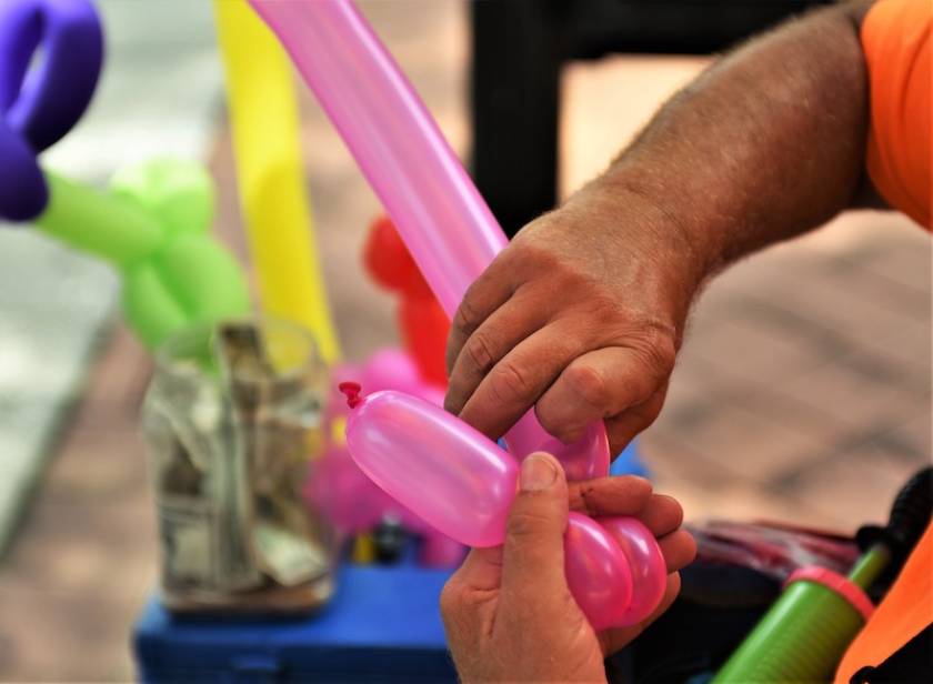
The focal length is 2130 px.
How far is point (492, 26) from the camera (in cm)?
213.9
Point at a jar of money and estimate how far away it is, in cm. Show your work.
Pixel: (238, 468)
Endpoints: (229, 321), (247, 610)
Apparent size = √((247 − 229)² + (610 − 321)²) = 290 px
Actual size ≈ 24.0 cm
Depth = focal length × actual size / apparent size = 2130 × 24.0 / 290 = 176.3 cm
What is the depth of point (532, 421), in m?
1.359
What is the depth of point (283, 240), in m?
1.927
